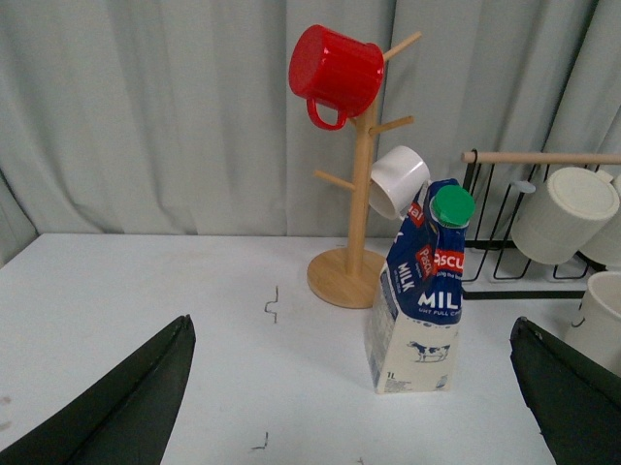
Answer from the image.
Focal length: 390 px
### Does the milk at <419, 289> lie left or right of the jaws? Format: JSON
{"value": "right"}

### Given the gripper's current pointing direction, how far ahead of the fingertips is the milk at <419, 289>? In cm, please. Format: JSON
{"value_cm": 16.9}

